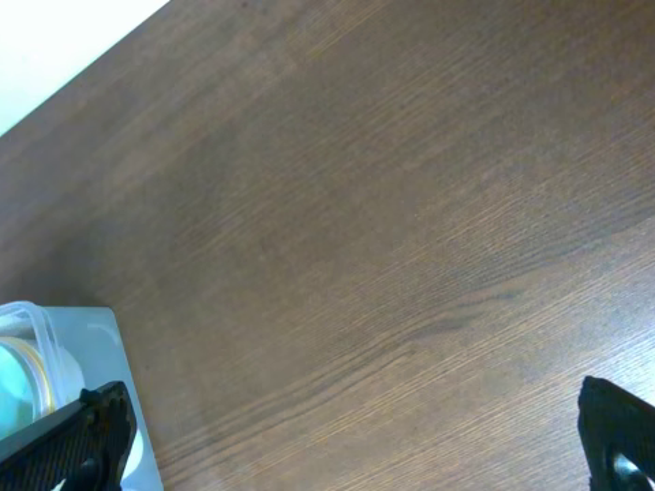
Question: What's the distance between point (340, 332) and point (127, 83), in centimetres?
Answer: 33.4 cm

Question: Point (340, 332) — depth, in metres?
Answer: 0.385 m

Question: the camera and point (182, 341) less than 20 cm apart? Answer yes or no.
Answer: no

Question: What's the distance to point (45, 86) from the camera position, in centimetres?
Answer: 47.8 cm

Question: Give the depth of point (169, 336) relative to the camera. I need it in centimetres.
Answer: 42.9 cm

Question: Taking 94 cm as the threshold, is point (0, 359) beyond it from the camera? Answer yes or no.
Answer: no

